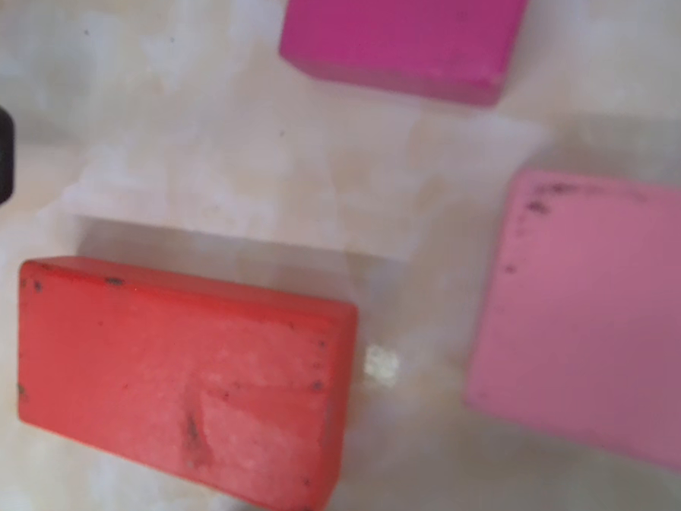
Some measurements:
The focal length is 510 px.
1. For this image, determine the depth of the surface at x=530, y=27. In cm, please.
8.2 centimetres.
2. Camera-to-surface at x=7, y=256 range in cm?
10.5 centimetres.
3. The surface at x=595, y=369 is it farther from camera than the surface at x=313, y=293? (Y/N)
N.
